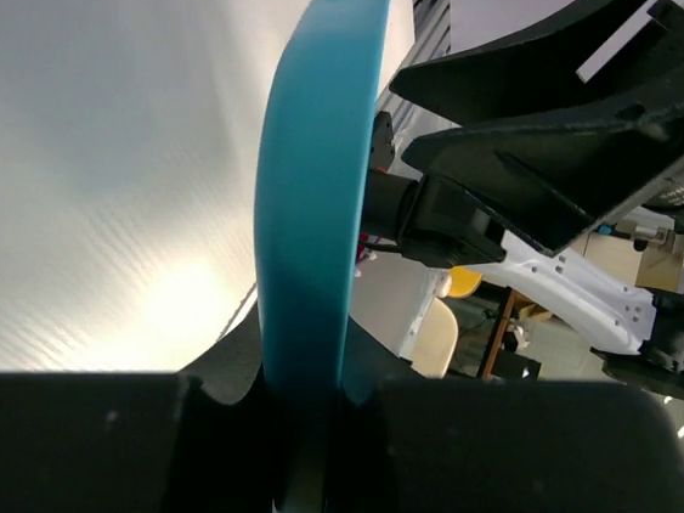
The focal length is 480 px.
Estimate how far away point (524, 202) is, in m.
0.204
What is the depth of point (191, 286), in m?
0.313
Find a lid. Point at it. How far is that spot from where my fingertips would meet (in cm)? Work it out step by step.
Where the fingertips would meet: at (296, 286), depth: about 14.9 cm
Lid: at (318, 176), depth: about 6.1 cm
Ahead = object depth - fingertip depth = 6.1 - 14.9 = -8.8 cm
Right of the fingertips: about 0.5 cm
Down from the fingertips: about -2.5 cm
Straight-line distance = sqrt(ahead^2 + right^2 + down^2) = sqrt((-8.8)^2 + 0.5^2 + (-2.5)^2) = 9.2 cm
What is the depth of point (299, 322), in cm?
6.8
